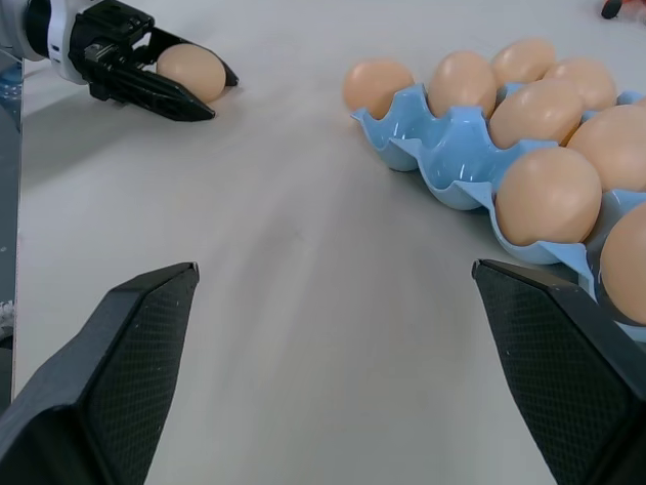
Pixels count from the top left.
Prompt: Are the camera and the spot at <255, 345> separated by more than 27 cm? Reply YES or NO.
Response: NO

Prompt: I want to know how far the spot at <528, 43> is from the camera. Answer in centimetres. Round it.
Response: 26 cm

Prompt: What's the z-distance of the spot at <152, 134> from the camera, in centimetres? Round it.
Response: 28 cm

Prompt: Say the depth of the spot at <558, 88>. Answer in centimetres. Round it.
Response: 21 cm

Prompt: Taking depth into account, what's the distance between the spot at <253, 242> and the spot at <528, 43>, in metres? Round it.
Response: 0.21 m

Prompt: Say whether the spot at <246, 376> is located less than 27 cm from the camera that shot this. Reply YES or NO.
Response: YES

